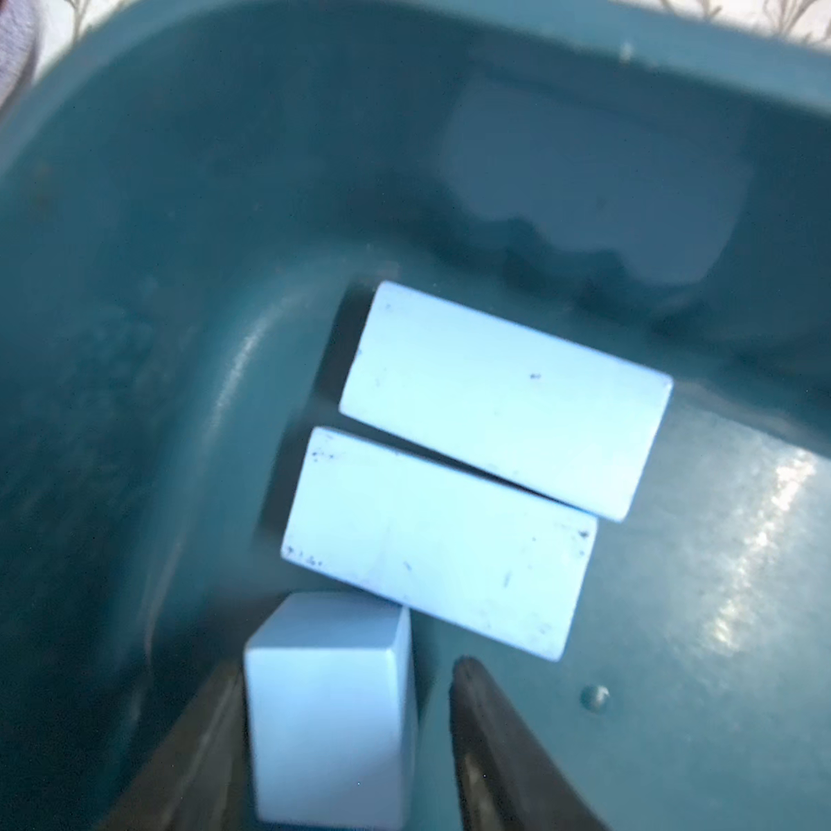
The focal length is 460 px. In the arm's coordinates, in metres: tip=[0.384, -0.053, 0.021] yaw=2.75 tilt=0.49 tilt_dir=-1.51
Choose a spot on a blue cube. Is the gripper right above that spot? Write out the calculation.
Blue cube: at (329, 709)
Going straight down, the gripper lands at: (365, 674)
Error right in the picture ≈ -0.002 m
Error up in the picture ≈ 0.004 m
Picture right, in the arm's axes = (cos(yaw), sin(yaw)) = (cos(2.75), sin(2.75)) = (-0.924, 0.382)
Picture up, in the arm's axes = (-sin(yaw), cos(yaw)) = (-0.382, -0.924)
Move = error right · picture right + error up · picture up = -0.002 · (-0.924, 0.382) + 0.004 · (-0.382, -0.924) = (0.000, -0.004) m
New position = tip + move = (0.384, -0.053) + (0.000, -0.004) = (0.384, -0.057) m
Distance to move = √(0.000² + (-0.004)²) = 0.004 m
Lined up (within 0.02 m)? 0.004 < 0.02, so yes
